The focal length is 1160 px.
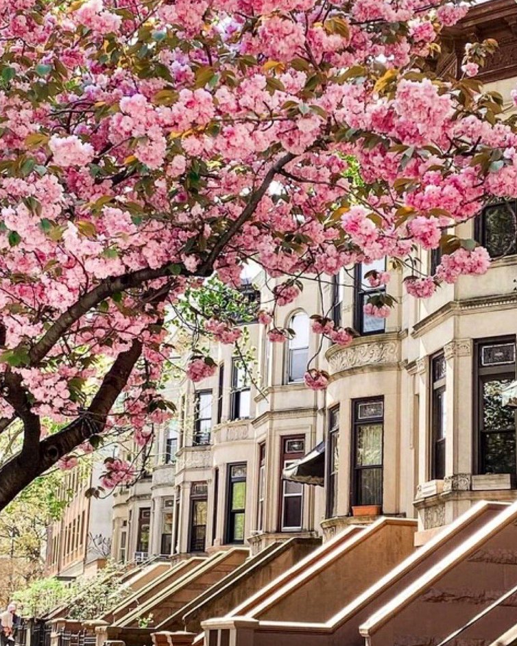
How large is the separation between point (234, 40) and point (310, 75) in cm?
105

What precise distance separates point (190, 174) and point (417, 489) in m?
12.3

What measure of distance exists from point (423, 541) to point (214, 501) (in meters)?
17.5

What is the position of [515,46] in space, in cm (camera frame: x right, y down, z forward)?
(421, -453, 1900)

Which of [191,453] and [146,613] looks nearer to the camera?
[146,613]

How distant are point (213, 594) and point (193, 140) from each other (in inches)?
665

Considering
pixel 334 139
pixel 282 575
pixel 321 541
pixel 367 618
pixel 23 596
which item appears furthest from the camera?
pixel 23 596

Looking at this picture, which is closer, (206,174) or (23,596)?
(206,174)

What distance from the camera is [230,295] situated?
55.0 ft

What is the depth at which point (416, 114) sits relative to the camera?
7236mm

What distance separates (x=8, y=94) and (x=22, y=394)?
2.51 m

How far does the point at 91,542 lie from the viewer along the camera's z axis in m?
58.6

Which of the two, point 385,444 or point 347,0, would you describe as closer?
point 347,0

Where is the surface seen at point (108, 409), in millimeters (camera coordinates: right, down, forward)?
(-1304, 752, 10067)

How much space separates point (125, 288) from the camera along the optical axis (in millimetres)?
9229

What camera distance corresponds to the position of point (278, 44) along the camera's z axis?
787cm

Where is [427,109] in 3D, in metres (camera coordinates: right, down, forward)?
(1.05, -1.32, 7.21)

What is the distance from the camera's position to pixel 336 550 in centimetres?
1855

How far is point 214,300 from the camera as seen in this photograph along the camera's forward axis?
56.3ft

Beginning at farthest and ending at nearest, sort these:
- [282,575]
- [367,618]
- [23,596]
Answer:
[23,596] → [282,575] → [367,618]

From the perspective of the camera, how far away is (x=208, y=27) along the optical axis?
8.54 metres

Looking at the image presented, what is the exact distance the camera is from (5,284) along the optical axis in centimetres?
909

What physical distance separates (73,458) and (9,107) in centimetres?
513
